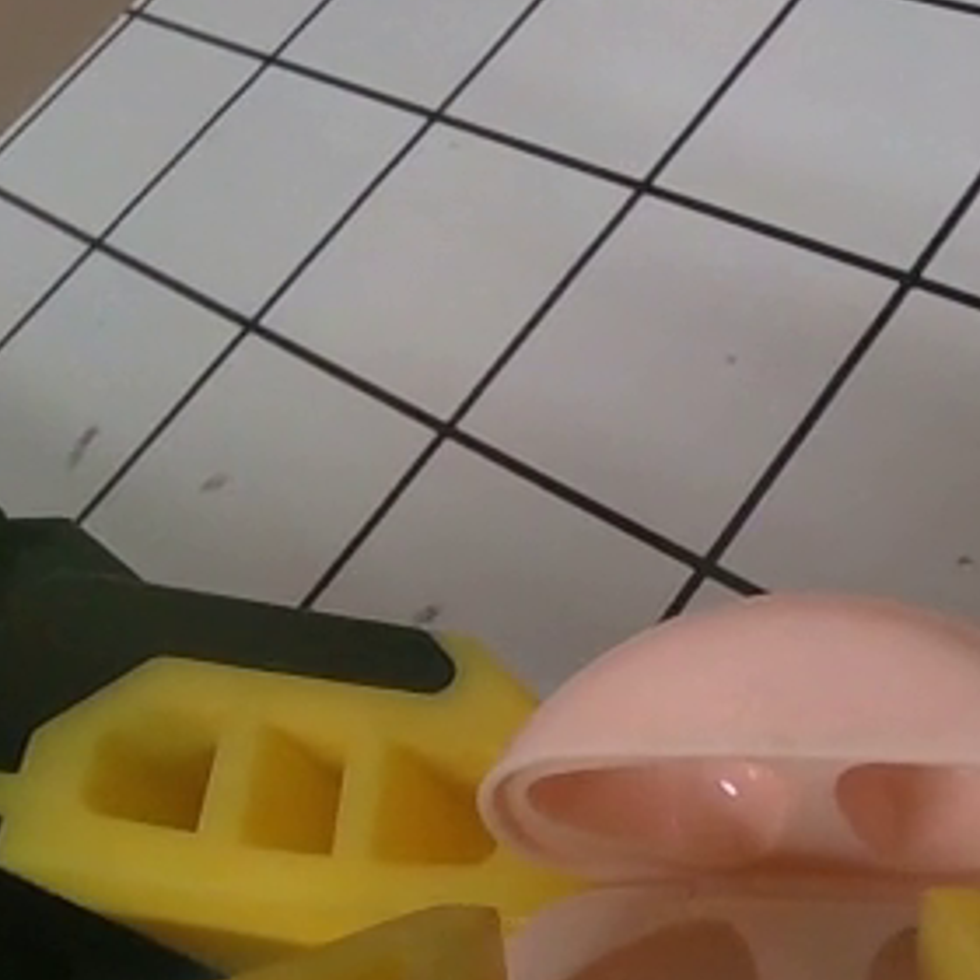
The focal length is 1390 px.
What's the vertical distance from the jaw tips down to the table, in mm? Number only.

204

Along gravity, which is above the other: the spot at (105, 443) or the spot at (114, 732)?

spot at (114, 732)

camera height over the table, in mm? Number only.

296

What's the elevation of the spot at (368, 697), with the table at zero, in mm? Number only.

198

